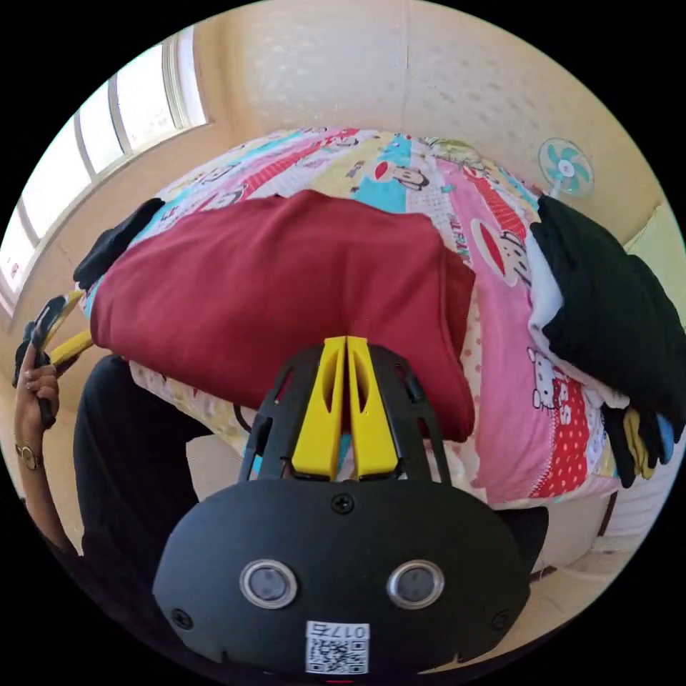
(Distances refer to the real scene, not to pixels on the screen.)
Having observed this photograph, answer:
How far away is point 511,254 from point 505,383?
1.127 ft

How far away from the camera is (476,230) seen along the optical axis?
0.359 metres

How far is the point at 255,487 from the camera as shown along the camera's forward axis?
47 mm

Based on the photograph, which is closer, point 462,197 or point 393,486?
point 393,486

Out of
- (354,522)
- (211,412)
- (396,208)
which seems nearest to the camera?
(354,522)

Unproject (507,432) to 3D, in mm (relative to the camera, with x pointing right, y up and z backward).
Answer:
(182, -91, -168)

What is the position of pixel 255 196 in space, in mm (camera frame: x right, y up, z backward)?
(-223, 388, -387)

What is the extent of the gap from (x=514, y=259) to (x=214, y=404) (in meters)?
0.592

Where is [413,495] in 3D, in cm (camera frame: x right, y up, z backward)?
(1.9, -4.0, -4.6)

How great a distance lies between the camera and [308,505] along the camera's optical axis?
4.4cm

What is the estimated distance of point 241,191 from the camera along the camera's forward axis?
41.6cm

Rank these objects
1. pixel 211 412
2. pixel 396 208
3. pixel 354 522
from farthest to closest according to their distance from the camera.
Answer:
pixel 396 208
pixel 211 412
pixel 354 522

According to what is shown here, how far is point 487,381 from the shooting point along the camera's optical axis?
19.7 centimetres

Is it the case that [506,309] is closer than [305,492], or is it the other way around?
[305,492]

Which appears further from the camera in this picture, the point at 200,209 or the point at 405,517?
the point at 200,209

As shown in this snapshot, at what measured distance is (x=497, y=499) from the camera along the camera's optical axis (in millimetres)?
164

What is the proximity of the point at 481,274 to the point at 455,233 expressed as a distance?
0.138 m

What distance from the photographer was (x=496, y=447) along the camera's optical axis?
16.5cm

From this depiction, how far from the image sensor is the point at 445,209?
40.4 cm

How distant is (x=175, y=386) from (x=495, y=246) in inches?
24.76

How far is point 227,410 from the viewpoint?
0.187m

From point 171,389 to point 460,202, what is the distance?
0.764 metres

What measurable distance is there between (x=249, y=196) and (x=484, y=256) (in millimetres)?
560
